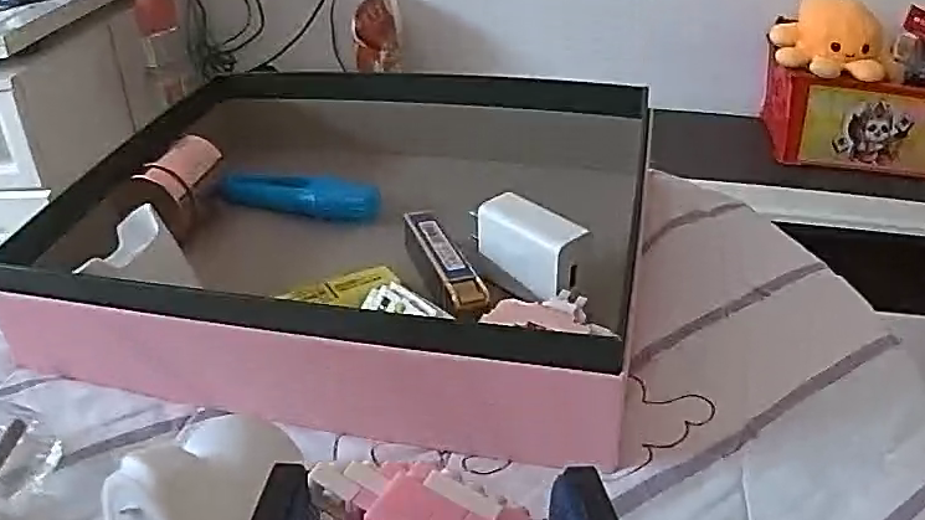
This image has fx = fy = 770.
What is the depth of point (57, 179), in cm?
110.4
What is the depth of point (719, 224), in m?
0.387
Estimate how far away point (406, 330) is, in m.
0.254
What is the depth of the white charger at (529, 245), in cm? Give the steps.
Actual span ≈ 3.7 cm
Endpoints: (509, 286), (547, 210)
Apparent span = sqrt((547 - 509)^2 + (286 - 210)^2) = 85 px
Depth = focal length * actual span / apparent span = 770 * 3.7 / 85 = 33.5 cm
